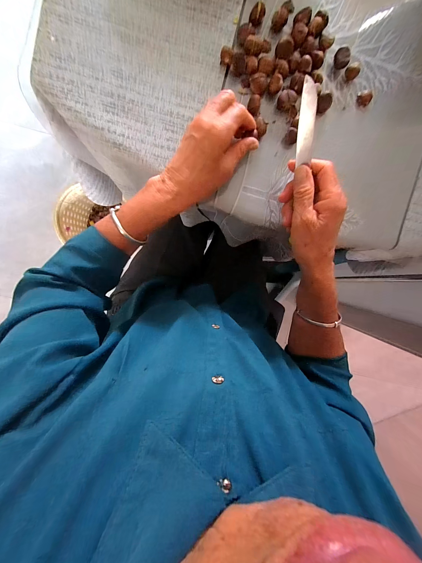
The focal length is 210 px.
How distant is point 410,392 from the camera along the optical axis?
45.24 inches

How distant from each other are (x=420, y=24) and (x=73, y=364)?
0.616m

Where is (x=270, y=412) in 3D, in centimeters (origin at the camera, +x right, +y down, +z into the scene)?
(6.1, 13.4, 21.9)

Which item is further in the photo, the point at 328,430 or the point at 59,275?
the point at 59,275

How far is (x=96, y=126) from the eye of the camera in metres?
0.288

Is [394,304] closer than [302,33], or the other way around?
[302,33]

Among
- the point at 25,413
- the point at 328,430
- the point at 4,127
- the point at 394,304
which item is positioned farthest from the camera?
the point at 4,127

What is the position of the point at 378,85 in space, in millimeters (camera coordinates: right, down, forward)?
(238, -279, 304)

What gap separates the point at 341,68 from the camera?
0.293 meters

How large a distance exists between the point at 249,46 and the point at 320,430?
475 mm

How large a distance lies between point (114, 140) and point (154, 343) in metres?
0.278

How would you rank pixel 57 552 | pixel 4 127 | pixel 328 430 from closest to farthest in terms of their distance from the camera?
1. pixel 57 552
2. pixel 328 430
3. pixel 4 127

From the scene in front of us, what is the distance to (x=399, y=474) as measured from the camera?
0.969m

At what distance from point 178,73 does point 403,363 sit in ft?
5.199

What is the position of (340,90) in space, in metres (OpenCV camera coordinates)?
(0.183, -0.270, 0.302)

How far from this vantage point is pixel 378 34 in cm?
29.5

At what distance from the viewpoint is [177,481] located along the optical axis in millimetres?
141

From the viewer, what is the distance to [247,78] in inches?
11.41

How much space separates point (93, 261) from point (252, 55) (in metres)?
0.342

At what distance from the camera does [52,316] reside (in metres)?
0.244

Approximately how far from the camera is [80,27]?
0.906 ft

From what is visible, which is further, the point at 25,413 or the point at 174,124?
the point at 174,124
